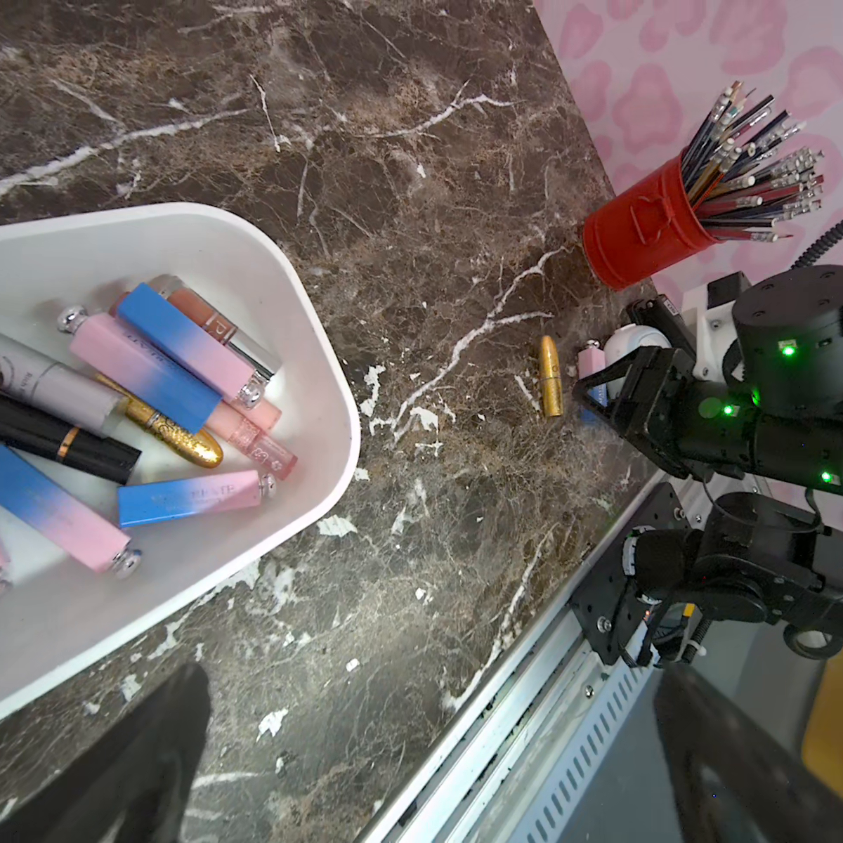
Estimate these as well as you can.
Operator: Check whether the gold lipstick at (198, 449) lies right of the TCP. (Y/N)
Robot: N
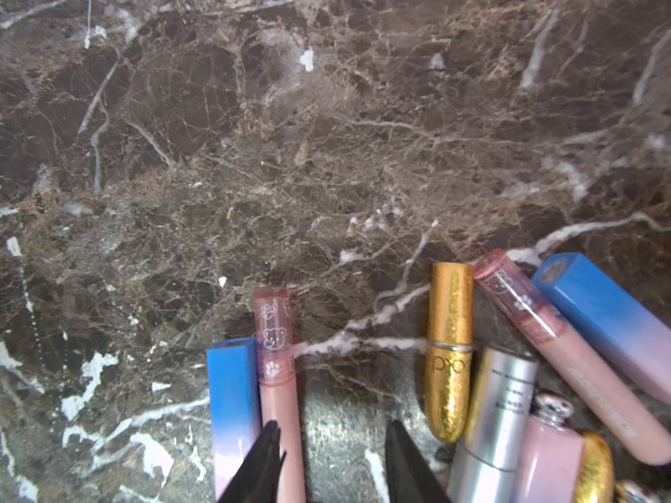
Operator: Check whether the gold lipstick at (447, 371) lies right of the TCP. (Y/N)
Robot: Y
